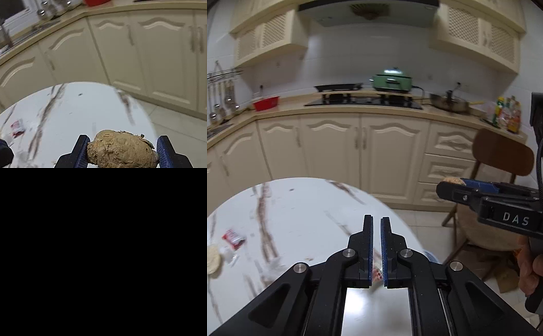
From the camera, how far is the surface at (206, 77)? around 843 mm
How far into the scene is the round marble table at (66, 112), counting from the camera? around 416 mm
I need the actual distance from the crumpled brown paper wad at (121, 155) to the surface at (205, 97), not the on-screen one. around 1020 mm
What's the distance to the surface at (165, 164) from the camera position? around 88 mm
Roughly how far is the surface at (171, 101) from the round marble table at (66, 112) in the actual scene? around 937 mm
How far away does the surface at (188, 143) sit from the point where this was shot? around 949 mm
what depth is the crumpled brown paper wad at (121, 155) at around 97 mm
